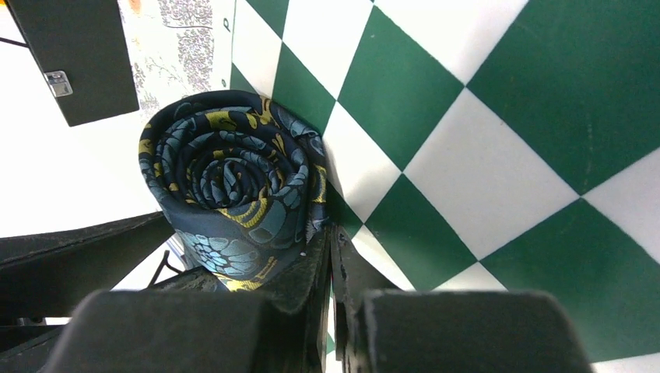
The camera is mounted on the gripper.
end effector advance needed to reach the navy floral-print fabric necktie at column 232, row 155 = 3 centimetres
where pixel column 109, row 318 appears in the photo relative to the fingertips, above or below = Below
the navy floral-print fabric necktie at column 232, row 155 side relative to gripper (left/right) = Left
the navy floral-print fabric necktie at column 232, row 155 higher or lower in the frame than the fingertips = Higher
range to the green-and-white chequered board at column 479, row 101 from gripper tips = 9 centimetres
